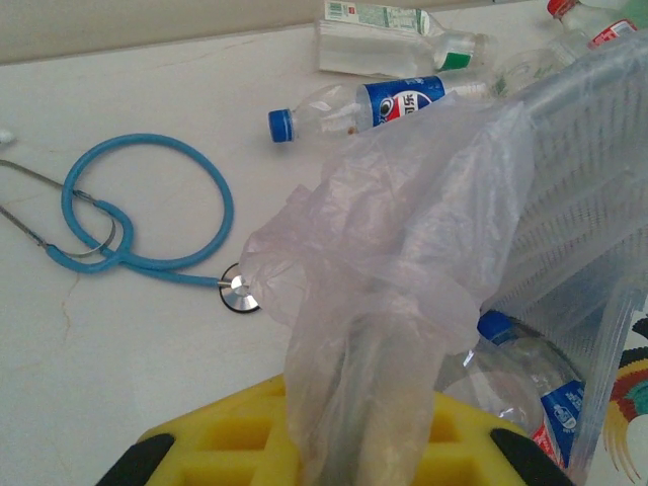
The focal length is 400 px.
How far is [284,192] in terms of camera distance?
0.393 m

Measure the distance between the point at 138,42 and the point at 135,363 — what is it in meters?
0.368

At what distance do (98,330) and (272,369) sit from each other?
14.9 cm

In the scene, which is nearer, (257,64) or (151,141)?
(151,141)

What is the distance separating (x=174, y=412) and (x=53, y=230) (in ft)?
0.650

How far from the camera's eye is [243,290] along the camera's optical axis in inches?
13.79

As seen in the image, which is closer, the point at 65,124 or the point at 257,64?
the point at 65,124

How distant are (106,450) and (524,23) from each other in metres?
0.654

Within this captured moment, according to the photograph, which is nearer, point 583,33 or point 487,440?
point 487,440

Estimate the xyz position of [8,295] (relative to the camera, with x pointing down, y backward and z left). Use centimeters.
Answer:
(4.5, -33.3, 26.7)

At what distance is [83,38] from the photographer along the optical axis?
44.3cm

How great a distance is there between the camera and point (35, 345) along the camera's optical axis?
320 mm

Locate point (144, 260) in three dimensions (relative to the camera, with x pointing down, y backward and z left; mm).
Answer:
(16, -345, 157)

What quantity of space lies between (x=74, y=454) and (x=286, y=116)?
0.324 m

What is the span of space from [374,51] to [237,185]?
0.210 meters

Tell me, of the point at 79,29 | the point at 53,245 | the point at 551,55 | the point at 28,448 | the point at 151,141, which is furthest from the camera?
the point at 551,55

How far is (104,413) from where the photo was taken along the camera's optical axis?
306 millimetres

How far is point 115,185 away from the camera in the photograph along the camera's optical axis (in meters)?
0.379

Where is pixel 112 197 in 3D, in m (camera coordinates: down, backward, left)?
(-0.042, -0.374, 0.200)

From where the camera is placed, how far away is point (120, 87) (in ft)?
1.386

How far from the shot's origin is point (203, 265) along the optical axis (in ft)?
1.174

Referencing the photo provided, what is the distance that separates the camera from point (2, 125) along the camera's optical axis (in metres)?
0.394

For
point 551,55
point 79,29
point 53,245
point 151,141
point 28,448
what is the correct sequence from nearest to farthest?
1. point 28,448
2. point 53,245
3. point 151,141
4. point 79,29
5. point 551,55
